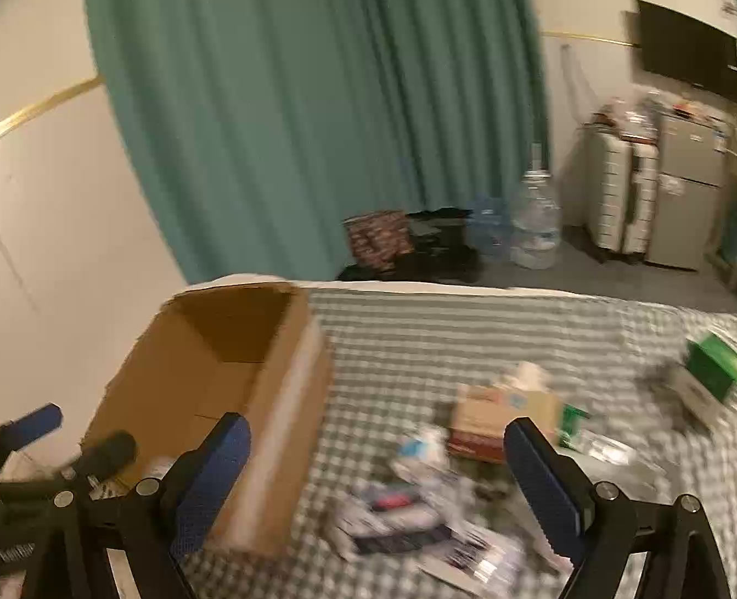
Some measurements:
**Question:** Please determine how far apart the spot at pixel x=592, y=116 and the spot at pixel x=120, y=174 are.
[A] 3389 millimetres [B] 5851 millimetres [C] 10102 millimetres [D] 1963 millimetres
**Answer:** [D]

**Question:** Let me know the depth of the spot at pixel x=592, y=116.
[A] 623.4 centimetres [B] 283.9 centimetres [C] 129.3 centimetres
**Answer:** [C]

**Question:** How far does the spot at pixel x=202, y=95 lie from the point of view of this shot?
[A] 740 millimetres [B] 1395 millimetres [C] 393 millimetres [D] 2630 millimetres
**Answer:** [A]

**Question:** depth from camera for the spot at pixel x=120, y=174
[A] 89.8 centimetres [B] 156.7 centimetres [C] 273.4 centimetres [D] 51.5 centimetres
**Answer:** [D]

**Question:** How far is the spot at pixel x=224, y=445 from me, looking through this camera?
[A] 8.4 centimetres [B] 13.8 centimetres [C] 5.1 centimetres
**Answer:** [A]

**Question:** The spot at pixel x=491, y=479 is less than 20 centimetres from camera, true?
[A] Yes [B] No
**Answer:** [B]

